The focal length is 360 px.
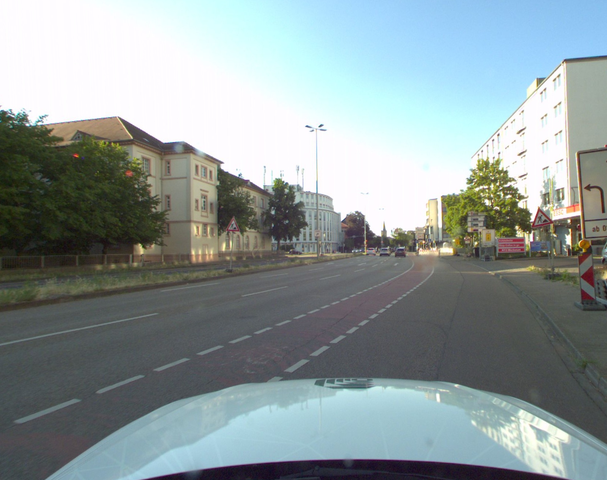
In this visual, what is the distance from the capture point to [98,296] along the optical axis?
1138cm

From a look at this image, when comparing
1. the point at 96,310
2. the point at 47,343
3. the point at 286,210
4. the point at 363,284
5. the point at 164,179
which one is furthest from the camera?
the point at 286,210

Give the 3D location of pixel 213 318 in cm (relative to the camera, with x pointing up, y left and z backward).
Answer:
(-166, 188, -780)

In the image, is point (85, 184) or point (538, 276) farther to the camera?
point (85, 184)

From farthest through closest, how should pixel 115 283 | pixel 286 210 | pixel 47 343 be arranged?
pixel 286 210, pixel 115 283, pixel 47 343

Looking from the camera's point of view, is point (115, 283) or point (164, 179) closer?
point (115, 283)

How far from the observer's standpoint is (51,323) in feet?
25.2

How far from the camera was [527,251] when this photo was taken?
31.9 meters

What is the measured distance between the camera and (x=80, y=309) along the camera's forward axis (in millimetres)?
9333

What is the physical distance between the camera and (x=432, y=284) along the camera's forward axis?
13744 mm

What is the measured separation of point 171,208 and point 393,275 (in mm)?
31264

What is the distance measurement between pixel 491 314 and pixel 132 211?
3329 centimetres

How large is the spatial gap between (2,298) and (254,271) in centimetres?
1251

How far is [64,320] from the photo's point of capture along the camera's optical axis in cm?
800

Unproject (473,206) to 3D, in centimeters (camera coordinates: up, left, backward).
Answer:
(390, -2026, -4047)

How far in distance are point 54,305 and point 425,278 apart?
45.4 ft

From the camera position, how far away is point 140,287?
12.9m

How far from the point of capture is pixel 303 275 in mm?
19007

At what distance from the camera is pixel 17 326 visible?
736 centimetres

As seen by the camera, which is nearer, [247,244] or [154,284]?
[154,284]

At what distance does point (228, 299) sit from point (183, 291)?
2.82 m

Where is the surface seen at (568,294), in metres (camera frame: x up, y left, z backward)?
(-1.51, -7.46, -9.30)

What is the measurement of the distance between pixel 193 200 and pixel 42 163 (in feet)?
57.1
